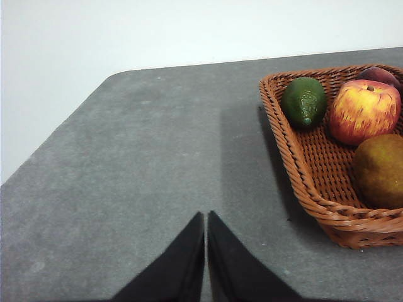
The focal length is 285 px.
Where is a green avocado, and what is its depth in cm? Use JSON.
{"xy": [304, 103], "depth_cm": 34.7}
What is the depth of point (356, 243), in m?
0.224
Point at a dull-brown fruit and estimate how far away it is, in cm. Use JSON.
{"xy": [379, 170], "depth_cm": 24.1}
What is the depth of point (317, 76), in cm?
41.0
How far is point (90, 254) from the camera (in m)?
0.254
